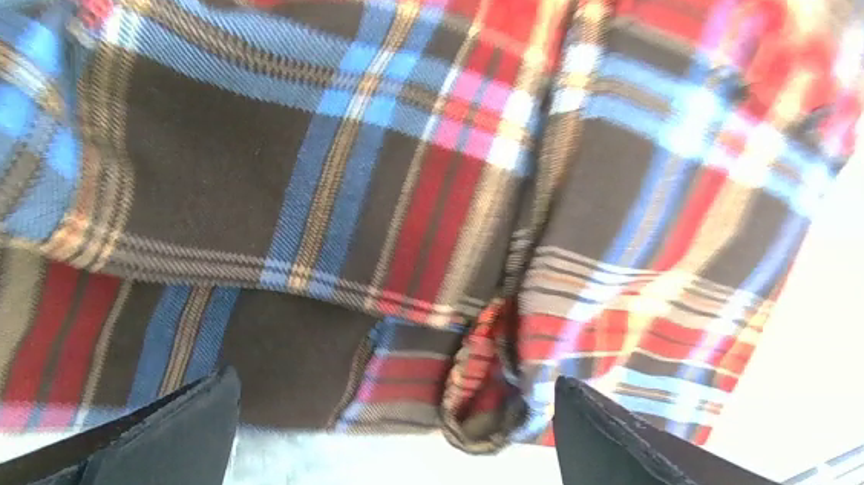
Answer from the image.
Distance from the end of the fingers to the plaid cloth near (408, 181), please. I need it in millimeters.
57
